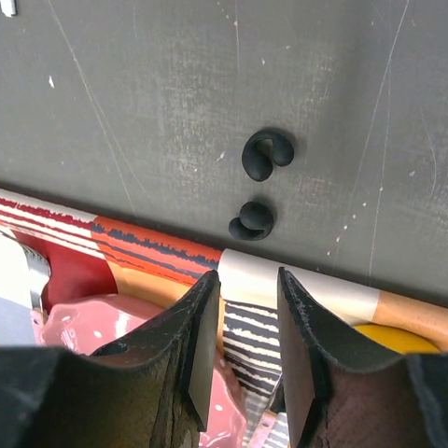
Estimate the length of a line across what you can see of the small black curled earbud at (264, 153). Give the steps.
Real size ≈ 2.5 cm
Edges: (244, 167), (287, 139)
Size in pixels = √((287 − 244)² + (167 − 139)²) = 51 px
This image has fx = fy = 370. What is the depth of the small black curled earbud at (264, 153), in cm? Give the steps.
Distance = focal length × real size / size in pixels = 370 × 2.5 / 51 = 18.1 cm
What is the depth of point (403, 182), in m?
0.176
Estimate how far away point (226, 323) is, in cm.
25.9
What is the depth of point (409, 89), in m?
0.156
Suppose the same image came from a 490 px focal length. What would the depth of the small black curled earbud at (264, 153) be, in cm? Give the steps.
Distance = focal length × real size / size in pixels = 490 × 2.5 / 51 = 24.0 cm
